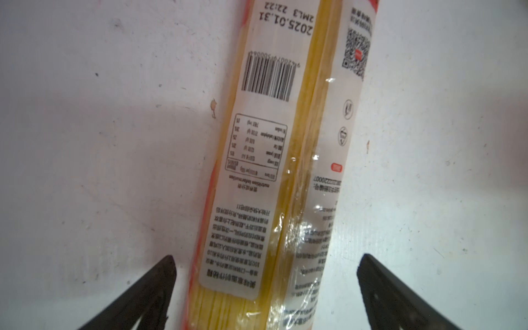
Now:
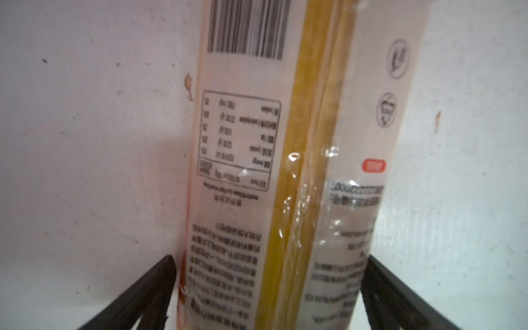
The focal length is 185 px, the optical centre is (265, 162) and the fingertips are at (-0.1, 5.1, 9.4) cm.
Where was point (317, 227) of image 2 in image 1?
[305, 205]
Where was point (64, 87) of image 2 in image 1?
[110, 96]
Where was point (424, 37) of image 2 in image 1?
[360, 97]
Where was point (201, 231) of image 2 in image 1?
[223, 212]
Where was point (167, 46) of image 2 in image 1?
[200, 78]
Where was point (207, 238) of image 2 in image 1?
[228, 217]
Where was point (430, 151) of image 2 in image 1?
[364, 164]
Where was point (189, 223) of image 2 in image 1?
[212, 207]
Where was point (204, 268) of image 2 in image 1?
[224, 240]
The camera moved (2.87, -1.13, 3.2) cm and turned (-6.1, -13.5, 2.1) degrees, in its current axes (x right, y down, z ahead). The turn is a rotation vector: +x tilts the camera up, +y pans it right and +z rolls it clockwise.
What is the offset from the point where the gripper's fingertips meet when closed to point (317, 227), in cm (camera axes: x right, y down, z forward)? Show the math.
In image 1: (305, 205)
Lens distortion: small
Without the rotation = (305, 205) rotated by (6.1, 13.5, -2.1) degrees = (354, 185)
Disparity in y = 185 − 227 = -42 px
Pixels from centre = 185 − 162 = 23 px
Depth = (focal length × move down − pixels from centre × move ahead) / disparity = (185 × (-1.13) − 23 × 3.2) / (-42) = (-209.05 − 73.6) / (-42) = -282.65 / (-42) = 6.7 cm
Right of the camera ≈ 1.9 cm
Down from the camera ≈ 2.2 cm
Offset = (right, down, depth) − fingertips = (1.9, 2.2, 6.7) − (-0.1, 5.1, 9.4) = (2.0, -2.9, -2.7) cm
Between the fingers? no
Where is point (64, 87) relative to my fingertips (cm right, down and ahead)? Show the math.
In image 1: (110, 96)
Lens distortion: small
Without the rotation = (110, 96) rotated by (6.1, 13.5, -2.1) degrees = (166, 89)
Disparity in x = 166 − 64 = 102 px
Pixels from centre = 166 − 265 = -99 px
Depth = (focal length × move right − pixels from centre × move ahead) / disparity = (185 × 2.87 − (-99) × 3.2) / 102 = (530.95 − (-316.8)) / 102 = 847.75 / 102 = 8.3 cm
Right of the camera ≈ -9.1 cm
Down from the camera ≈ -3.1 cm
Offset = (right, down, depth) − fingertips = (-9.1, -3.1, 8.3) − (-0.1, 5.1, 9.4) = (-9.0, -8.2, -1.1) cm
Between the fingers? no
